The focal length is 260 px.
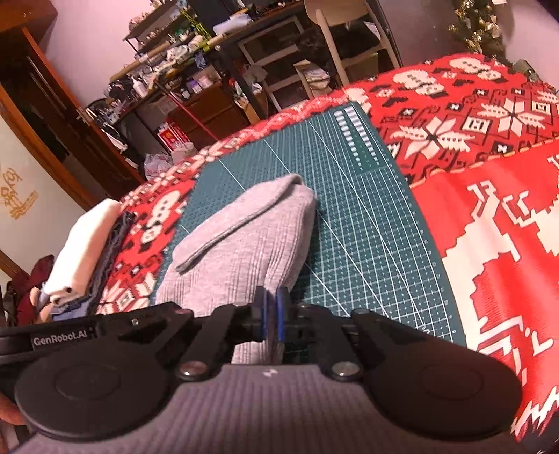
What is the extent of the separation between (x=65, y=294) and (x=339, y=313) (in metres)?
0.431

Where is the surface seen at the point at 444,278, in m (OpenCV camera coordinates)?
(0.116, 0.032, 0.142)

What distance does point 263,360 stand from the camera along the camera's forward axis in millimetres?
137

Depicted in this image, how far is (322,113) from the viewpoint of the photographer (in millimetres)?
383

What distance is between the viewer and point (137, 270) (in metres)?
0.349

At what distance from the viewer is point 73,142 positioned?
2092 millimetres

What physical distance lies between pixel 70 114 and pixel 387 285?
265.4cm

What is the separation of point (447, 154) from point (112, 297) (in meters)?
0.474

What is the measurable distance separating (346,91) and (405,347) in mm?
460

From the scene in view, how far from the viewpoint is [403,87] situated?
12.91 inches

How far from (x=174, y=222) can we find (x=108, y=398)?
36.7 cm

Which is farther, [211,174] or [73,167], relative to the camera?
[73,167]

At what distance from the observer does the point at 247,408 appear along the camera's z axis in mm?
43

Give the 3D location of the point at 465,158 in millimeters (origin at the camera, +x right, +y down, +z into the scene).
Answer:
(188, -69, 189)

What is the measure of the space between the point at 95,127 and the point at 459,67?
223.6 centimetres

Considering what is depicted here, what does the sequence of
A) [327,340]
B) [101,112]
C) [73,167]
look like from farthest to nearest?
[73,167] > [101,112] > [327,340]

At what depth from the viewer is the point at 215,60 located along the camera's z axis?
4.660 feet

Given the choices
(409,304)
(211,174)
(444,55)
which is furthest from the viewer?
(444,55)

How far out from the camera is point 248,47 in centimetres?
148.9

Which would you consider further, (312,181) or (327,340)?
(312,181)

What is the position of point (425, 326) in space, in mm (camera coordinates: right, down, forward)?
(96, 59, 130)

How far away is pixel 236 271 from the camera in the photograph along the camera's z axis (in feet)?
0.555

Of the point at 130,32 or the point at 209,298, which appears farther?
the point at 130,32
